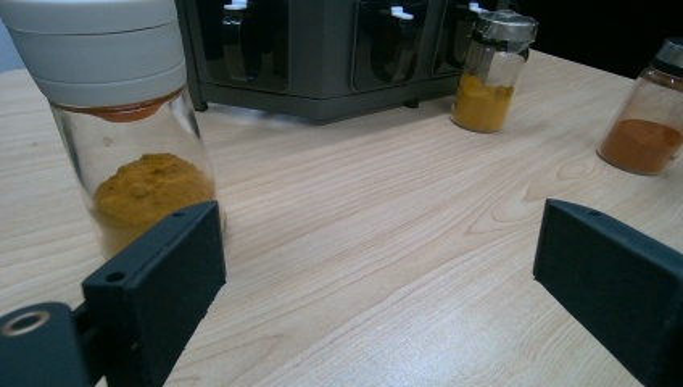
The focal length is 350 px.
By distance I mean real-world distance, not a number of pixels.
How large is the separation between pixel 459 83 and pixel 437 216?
180 mm

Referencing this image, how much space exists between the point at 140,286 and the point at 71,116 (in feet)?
0.386

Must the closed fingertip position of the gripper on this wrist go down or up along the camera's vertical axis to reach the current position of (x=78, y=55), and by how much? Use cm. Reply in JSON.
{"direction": "up", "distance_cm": 5.7}

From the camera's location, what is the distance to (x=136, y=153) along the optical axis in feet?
0.502

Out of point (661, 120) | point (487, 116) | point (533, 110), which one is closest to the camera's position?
point (661, 120)

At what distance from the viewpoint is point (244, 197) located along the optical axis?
0.867ft

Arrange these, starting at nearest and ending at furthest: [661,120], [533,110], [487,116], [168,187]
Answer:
1. [168,187]
2. [661,120]
3. [487,116]
4. [533,110]

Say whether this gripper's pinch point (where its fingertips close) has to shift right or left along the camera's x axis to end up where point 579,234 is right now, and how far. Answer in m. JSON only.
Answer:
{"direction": "right", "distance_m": 0.047}

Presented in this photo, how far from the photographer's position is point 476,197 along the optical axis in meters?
0.283

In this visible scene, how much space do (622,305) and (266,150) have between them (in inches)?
11.36

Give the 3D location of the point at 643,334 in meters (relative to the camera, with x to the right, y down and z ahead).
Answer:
(0.059, 0.028, 0.068)

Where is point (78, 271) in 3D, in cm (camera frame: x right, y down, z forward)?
(-15.0, 4.4, 19.8)

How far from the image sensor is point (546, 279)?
94 mm

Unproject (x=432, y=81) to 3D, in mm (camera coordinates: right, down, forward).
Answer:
(106, -132, 409)

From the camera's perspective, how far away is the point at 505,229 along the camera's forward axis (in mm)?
252

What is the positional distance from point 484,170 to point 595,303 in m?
0.253

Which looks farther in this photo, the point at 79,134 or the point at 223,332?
the point at 223,332

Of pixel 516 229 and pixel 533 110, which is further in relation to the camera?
pixel 533 110

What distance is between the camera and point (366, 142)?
1.133 ft

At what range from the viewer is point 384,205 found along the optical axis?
0.267 m

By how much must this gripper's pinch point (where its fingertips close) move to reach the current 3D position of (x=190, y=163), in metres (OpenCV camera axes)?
(-0.084, -0.023, 0.059)

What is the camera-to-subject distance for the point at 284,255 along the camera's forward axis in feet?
0.722

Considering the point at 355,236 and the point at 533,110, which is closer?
the point at 355,236

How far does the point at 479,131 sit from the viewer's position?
37.3cm

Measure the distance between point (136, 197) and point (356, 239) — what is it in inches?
5.21

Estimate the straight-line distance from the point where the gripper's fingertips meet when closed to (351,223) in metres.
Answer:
0.136

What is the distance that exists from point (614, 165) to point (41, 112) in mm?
569
